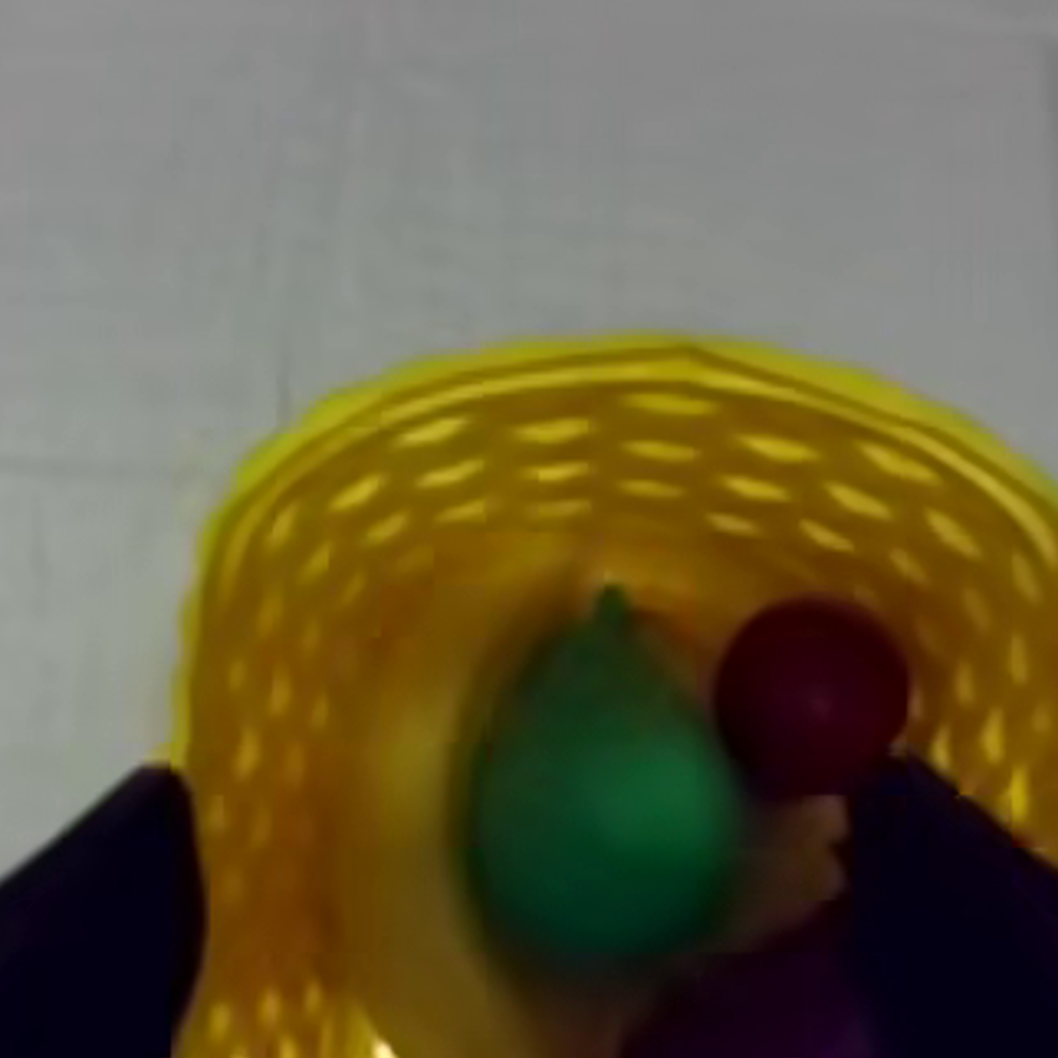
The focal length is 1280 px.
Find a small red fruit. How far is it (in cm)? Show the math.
Pixel: (809, 691)
Opposite edges: (714, 699), (908, 699)
Apparent size = 908 − 714 = 194 px
True size ≈ 4.6 cm
Depth = focal length × true size ÷ apparent size = 1280 × 4.6 ÷ 194 = 30.4 cm
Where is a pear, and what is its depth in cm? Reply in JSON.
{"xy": [586, 862], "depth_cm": 26.9}
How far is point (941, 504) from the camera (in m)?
0.263
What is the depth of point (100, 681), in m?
0.323
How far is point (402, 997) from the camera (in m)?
0.284
